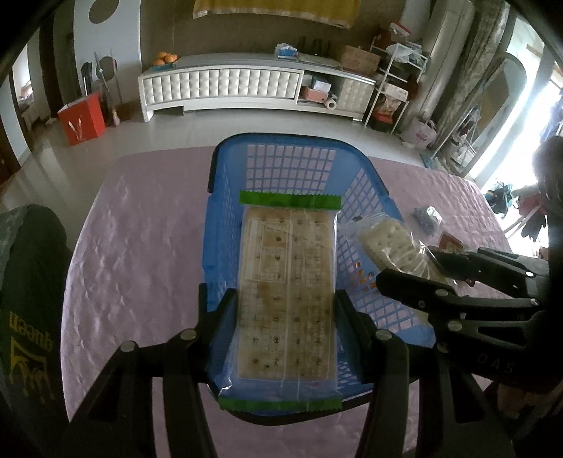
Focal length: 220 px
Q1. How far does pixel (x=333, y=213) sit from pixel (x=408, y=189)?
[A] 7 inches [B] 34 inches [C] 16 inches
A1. C

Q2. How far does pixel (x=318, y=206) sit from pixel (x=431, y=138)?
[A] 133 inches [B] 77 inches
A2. B

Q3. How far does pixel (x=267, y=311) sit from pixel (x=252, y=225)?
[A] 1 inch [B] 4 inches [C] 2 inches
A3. C

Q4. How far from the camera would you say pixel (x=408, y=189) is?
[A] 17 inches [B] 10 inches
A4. A

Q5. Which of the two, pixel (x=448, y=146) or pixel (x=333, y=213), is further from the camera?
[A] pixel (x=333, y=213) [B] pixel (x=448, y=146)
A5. B

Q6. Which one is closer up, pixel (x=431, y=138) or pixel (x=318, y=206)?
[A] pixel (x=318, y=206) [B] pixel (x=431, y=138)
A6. A

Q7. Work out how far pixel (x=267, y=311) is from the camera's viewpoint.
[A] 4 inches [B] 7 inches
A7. A

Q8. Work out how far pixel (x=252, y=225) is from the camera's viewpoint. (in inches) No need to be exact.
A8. 5 inches

